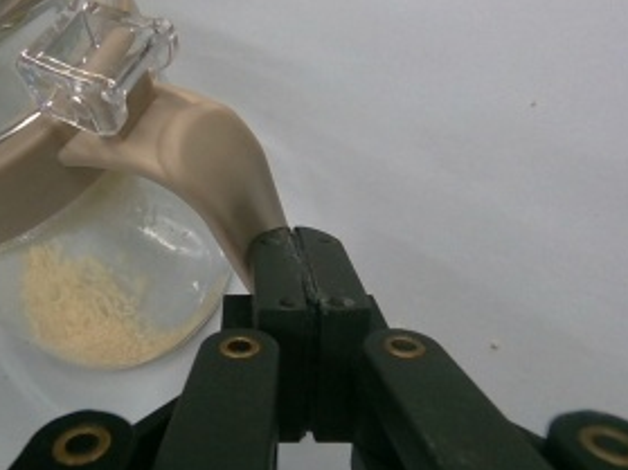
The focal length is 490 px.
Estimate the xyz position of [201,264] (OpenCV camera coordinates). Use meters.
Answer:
(-0.038, 0.010, 0.161)

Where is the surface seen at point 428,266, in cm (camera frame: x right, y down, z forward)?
(3.6, 1.0, 16.1)

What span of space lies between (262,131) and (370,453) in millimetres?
152

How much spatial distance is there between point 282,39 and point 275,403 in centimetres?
20.5

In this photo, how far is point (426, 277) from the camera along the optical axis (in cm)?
15.9

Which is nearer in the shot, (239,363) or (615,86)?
(239,363)

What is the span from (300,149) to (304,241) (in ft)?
0.328

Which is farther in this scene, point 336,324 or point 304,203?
point 304,203

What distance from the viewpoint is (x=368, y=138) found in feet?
0.630

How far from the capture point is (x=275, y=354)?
0.069 metres

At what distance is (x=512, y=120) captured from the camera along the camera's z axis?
0.187 metres

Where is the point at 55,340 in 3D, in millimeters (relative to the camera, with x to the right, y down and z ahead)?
(-87, 36, 155)

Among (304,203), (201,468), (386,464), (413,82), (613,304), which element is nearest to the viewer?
(201,468)

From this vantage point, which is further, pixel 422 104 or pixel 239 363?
pixel 422 104

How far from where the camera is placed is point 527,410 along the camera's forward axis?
0.445 ft

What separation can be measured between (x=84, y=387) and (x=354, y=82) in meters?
0.158

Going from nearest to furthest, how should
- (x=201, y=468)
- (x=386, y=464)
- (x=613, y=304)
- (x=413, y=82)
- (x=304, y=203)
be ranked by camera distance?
(x=201, y=468) → (x=386, y=464) → (x=613, y=304) → (x=304, y=203) → (x=413, y=82)

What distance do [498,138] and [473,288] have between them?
0.061 meters

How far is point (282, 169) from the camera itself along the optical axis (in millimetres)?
189

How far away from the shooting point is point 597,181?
0.556 feet

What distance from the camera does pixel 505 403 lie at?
137 millimetres

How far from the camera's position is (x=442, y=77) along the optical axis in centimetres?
20.3
